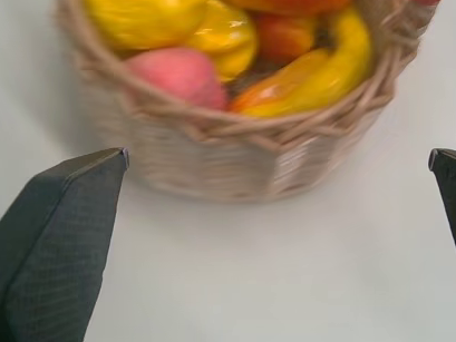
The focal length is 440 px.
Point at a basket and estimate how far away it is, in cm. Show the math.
Position in the image: (195, 152)
Edges: (62, 28), (424, 28)
Size in pixels = 424 - 62 = 362 px
Actual size ~ 17.4 cm
Depth = focal length * actual size / size in pixels = 440 * 17.4 / 362 = 21.1 cm
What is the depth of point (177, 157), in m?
0.22
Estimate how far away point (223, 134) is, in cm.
18.7
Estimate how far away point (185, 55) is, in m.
0.24
